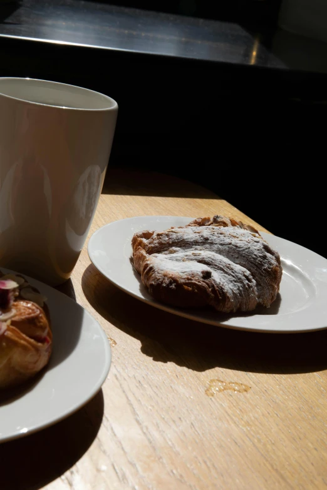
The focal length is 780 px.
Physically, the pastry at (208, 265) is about 115 mm in length.
